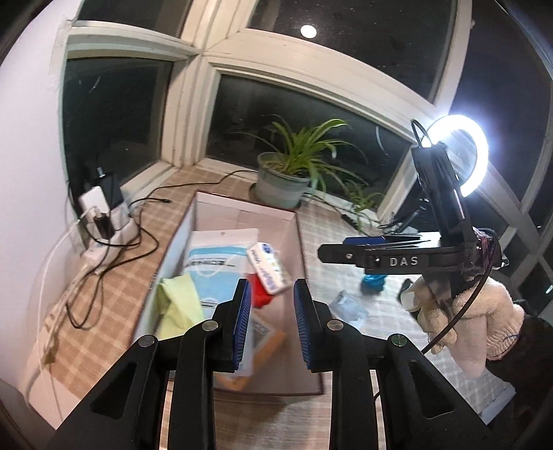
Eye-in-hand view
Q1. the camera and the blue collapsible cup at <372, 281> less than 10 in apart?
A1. No.

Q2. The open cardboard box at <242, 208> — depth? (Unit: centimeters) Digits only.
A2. 37.8

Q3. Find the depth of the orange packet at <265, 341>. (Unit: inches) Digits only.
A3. 9.3

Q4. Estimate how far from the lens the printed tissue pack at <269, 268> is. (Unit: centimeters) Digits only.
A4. 28.4

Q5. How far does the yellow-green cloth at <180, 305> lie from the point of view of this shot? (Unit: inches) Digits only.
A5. 8.5

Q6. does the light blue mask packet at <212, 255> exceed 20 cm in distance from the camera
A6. Yes.

